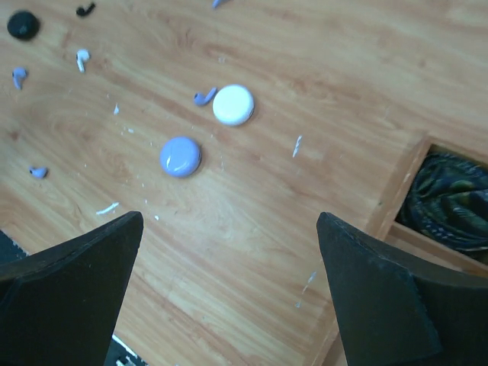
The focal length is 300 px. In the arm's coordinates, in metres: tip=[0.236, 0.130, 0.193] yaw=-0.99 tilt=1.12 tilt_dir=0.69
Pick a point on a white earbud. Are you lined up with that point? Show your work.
White earbud: at (81, 55)
Going straight down, the gripper lands at: (272, 238)
Error right in the picture ~ -0.274 m
Error up in the picture ~ 0.268 m
Picture right, in the arm's axes = (cos(yaw), sin(yaw)) = (cos(-0.99), sin(-0.99)) = (0.549, -0.836)
Picture up, in the arm's axes = (-sin(yaw), cos(yaw)) = (0.836, 0.549)
Move = error right * picture right + error up * picture up = -0.274 * (0.549, -0.836) + 0.268 * (0.836, 0.549) = (0.074, 0.376) m
New position = tip + move = (0.236, 0.130) + (0.074, 0.376) = (0.310, 0.506) m
Length of the move = sqrt(0.074**2 + 0.376**2) = 0.383 m
Lined up (within 0.02 m)? 0.383 >= 0.02, so no
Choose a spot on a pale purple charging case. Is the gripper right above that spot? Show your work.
Pale purple charging case: at (180, 156)
Going straight down, the gripper lands at: (272, 238)
Error right in the picture ~ -0.103 m
Error up in the picture ~ 0.094 m
Picture right, in the arm's axes = (cos(yaw), sin(yaw)) = (cos(-0.99), sin(-0.99)) = (0.549, -0.836)
Picture up, in the arm's axes = (-sin(yaw), cos(yaw)) = (0.836, 0.549)
Move = error right * picture right + error up * picture up = -0.103 * (0.549, -0.836) + 0.094 * (0.836, 0.549) = (0.022, 0.138) m
New position = tip + move = (0.236, 0.130) + (0.022, 0.138) = (0.258, 0.268) m
Length of the move = sqrt(0.022**2 + 0.138**2) = 0.140 m
Lined up (within 0.02 m)? 0.140 >= 0.02, so no
